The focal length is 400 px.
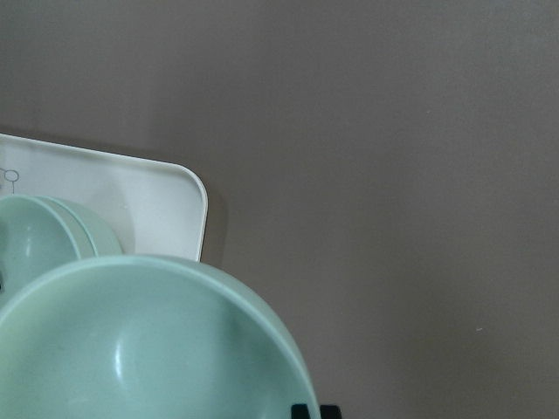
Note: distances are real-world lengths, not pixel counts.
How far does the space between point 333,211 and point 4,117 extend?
354mm

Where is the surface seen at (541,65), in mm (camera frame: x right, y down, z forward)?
(188, -103, 290)

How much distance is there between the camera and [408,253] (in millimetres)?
320

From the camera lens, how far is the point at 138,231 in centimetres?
37.9

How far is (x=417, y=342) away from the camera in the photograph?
0.322 meters

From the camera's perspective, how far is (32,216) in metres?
0.350

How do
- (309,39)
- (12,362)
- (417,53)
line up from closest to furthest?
(12,362) → (417,53) → (309,39)

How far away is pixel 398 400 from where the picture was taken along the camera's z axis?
12.88 inches

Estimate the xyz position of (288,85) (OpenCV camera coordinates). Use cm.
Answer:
(0.7, -10.3, 33.8)

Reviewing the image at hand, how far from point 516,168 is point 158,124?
11.80 inches

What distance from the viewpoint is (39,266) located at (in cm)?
36.6

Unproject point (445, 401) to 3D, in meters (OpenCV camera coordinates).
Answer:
(0.130, 0.153, 0.318)

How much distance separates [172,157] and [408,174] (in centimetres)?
20.7

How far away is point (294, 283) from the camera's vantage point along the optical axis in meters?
0.345

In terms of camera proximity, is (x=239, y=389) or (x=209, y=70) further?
(x=209, y=70)

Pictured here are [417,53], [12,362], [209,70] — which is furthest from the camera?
[209,70]

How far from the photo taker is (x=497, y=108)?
299mm

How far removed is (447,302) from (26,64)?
0.454m

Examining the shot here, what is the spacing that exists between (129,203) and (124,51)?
5.60 inches

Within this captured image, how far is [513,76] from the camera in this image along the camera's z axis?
295 mm

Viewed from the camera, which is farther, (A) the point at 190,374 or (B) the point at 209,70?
(B) the point at 209,70

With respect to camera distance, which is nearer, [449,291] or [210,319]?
[210,319]

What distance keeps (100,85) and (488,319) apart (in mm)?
395
